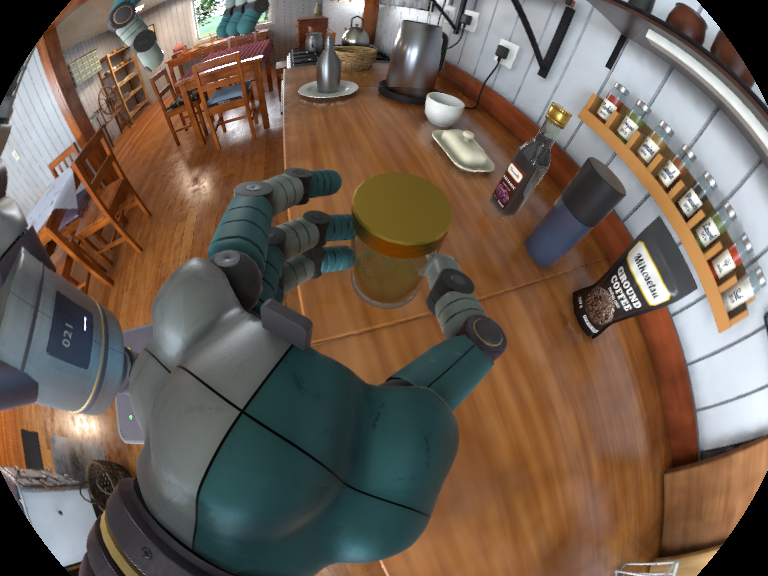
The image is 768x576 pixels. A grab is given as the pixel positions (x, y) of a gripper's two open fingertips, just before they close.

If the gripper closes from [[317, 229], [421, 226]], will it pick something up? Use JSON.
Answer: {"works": false, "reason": "finger_hits_object"}

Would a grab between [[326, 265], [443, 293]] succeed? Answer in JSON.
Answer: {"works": false, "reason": "slips"}

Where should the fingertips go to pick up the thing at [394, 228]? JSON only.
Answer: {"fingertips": [[345, 217], [448, 242]]}

